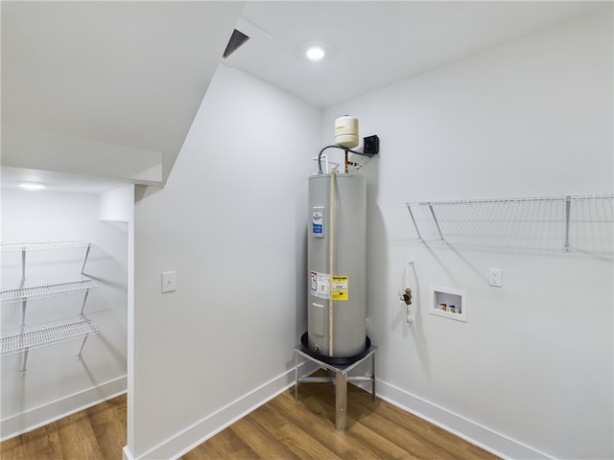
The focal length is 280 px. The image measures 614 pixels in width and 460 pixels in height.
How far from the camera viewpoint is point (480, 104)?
1742 millimetres

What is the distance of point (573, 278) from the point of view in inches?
57.4

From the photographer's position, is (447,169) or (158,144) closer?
(158,144)

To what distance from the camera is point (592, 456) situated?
1423 millimetres

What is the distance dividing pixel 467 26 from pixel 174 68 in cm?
153

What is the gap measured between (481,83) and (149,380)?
266cm

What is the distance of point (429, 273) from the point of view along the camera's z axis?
1.95 m

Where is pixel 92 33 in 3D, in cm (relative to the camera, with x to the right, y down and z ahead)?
(-65, -60, 84)

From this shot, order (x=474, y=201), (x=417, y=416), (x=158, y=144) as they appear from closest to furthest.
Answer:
(x=158, y=144) < (x=474, y=201) < (x=417, y=416)

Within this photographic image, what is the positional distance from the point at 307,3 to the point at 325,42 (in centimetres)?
32

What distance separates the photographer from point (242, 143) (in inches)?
77.2

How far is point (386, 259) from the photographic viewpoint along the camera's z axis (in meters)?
2.18

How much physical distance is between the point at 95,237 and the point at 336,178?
1.83 meters

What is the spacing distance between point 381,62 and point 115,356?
292cm

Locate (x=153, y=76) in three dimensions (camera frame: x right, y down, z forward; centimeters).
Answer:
(-58, -58, 104)

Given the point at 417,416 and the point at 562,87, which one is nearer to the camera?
the point at 562,87

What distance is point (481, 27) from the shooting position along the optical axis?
151cm

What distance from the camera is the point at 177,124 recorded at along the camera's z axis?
1.26 m

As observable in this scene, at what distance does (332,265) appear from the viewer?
6.49 ft

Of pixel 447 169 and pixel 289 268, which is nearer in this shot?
pixel 447 169

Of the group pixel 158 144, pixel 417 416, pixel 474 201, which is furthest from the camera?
pixel 417 416

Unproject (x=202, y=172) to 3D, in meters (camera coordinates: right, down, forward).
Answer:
(-0.66, -0.36, 1.75)

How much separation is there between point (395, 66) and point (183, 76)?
4.75ft
